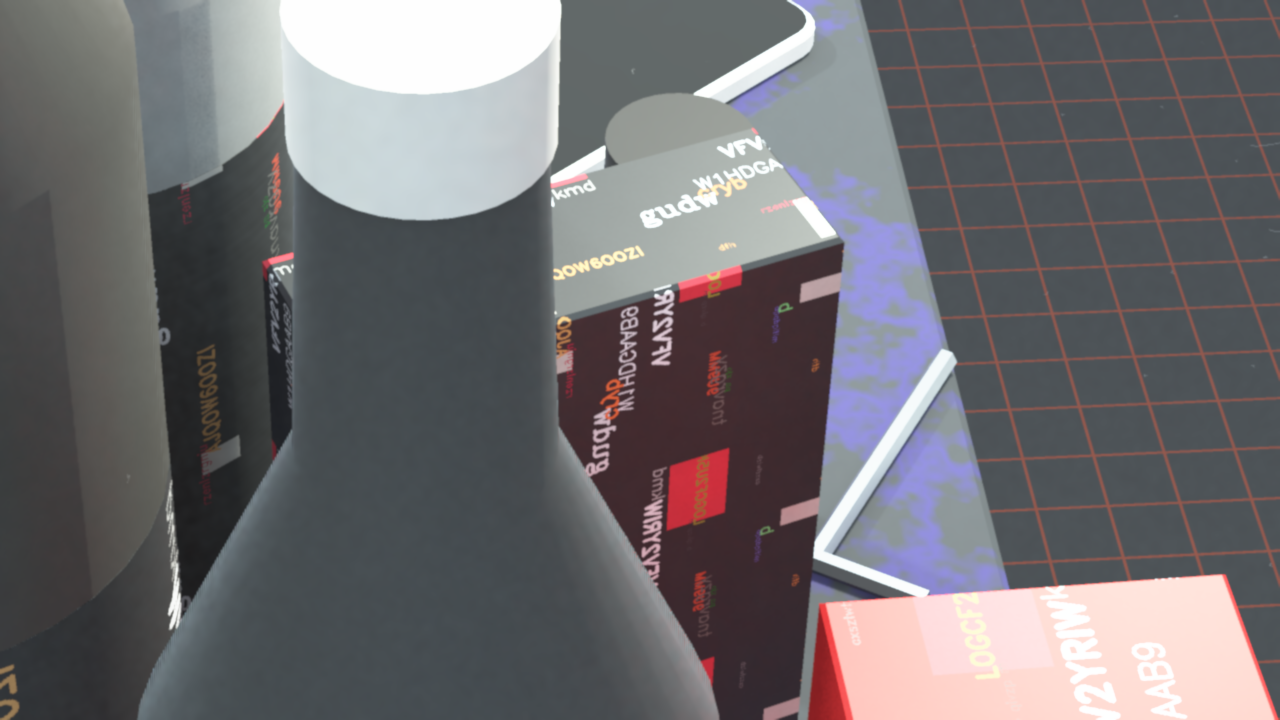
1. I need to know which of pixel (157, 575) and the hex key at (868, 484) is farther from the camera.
the hex key at (868, 484)
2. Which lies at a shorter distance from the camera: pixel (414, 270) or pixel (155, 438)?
pixel (414, 270)
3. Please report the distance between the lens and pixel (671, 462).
0.571 m
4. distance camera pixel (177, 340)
0.594 m
